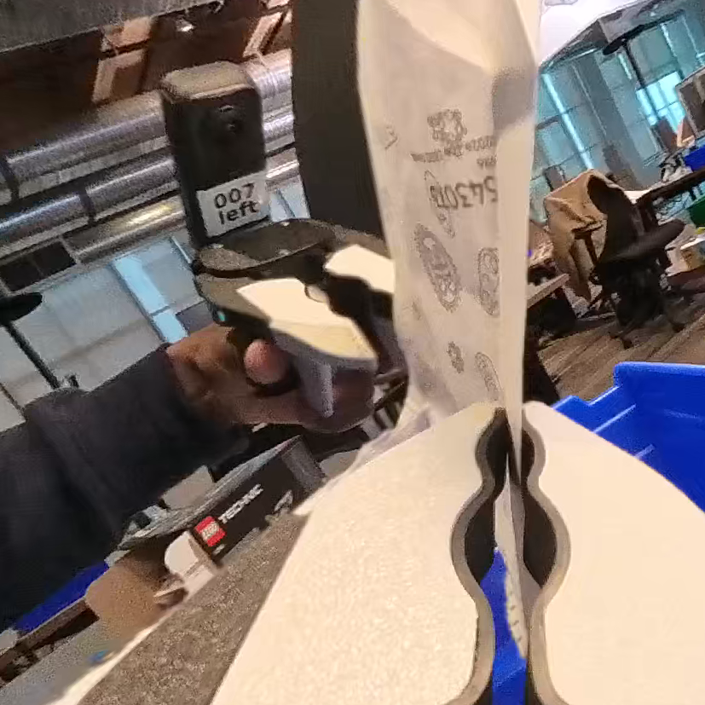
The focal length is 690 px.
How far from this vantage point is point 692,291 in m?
4.479

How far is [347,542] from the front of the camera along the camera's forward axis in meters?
0.091

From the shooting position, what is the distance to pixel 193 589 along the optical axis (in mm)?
802

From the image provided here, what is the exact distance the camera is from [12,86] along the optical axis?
199.76 inches

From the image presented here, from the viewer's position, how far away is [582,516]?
0.294ft

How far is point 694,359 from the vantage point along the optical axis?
10.739 ft

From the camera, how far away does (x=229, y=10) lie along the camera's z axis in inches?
203.90
